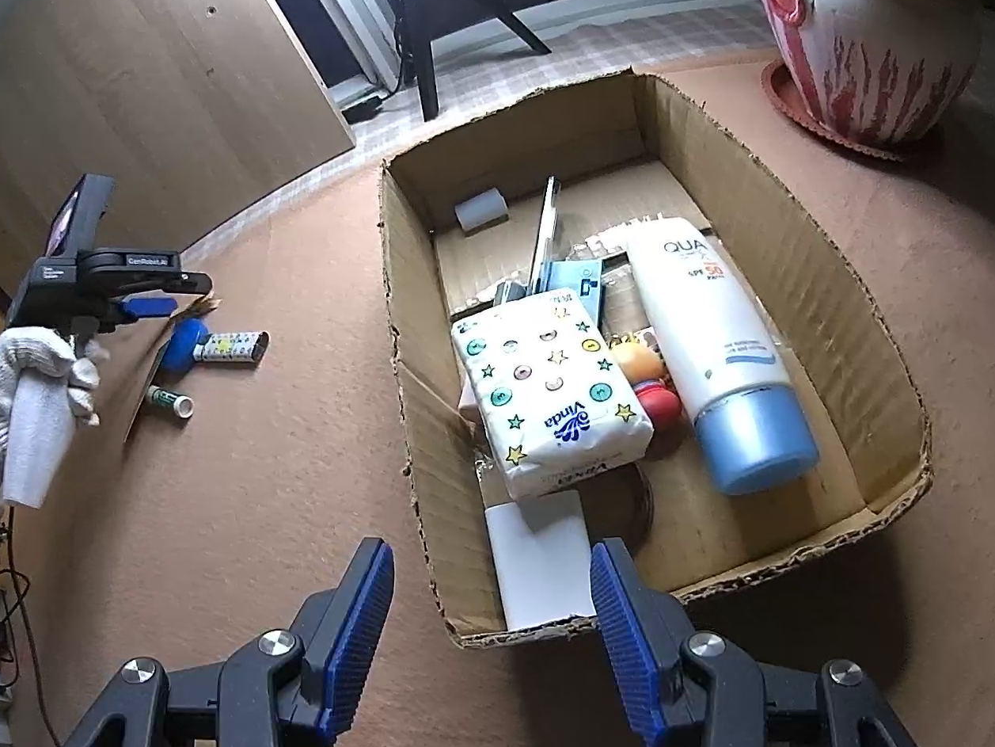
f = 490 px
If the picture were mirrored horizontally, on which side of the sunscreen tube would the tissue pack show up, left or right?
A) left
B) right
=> B)
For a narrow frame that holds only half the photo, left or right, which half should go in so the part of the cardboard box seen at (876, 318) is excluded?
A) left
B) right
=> A)
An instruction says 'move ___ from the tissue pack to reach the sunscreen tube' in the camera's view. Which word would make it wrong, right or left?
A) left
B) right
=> A)
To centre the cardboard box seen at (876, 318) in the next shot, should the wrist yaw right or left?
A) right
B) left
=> A)
